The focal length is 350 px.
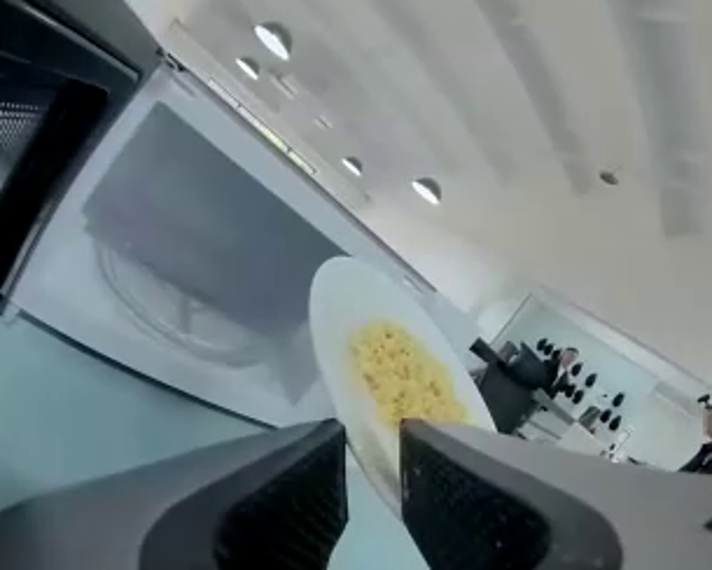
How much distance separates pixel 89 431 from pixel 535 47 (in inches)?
163.58

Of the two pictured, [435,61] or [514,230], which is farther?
[514,230]

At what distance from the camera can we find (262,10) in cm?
416.7

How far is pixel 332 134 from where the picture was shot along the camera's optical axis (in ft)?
20.959

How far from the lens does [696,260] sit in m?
3.247

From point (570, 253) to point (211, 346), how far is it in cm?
522.1

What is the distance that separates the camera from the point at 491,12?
2816 mm

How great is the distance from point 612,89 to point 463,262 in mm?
3550

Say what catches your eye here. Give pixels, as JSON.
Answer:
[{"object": "plate", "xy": [381, 356]}]

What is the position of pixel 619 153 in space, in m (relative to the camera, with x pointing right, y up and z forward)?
(2.976, 1.441, 3.208)

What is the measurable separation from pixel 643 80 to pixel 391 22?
9.913 feet

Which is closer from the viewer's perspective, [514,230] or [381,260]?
[381,260]

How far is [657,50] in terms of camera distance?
6.235ft

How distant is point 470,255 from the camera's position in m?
5.714

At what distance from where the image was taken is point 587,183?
13.453 ft

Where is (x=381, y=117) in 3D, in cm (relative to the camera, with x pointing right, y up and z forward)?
(42.3, 284.7, 558.6)

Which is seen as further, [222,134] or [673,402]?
[673,402]

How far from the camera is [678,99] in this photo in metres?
2.104
